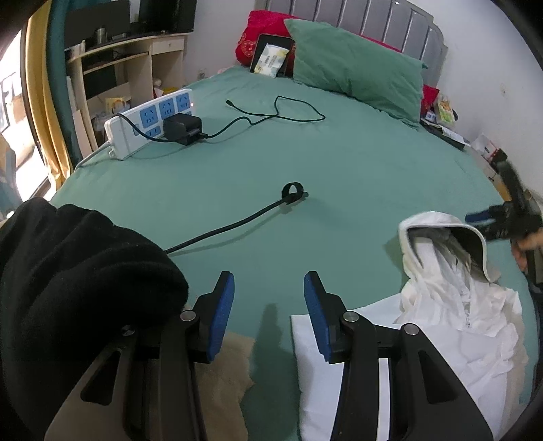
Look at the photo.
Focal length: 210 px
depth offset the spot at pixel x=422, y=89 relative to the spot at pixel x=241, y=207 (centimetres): 39.3
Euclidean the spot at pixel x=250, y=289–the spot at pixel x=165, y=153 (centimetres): 24.9
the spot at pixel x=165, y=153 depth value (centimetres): 29.0
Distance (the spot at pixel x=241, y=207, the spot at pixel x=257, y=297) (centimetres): 10.7
